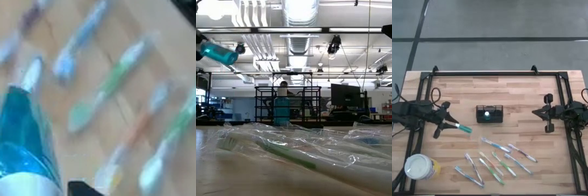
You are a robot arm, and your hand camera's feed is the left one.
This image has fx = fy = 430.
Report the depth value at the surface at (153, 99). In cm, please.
Roughly 44.7 centimeters from the viewpoint.
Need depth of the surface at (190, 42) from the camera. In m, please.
The surface at (190, 42) sits about 0.556 meters away.
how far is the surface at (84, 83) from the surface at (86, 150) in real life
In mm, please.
Around 91 millimeters, point to point.
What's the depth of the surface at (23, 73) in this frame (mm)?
Close to 430 millimeters.
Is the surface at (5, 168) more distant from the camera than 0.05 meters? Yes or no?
Yes
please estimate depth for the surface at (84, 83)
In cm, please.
Approximately 44.4 centimeters.
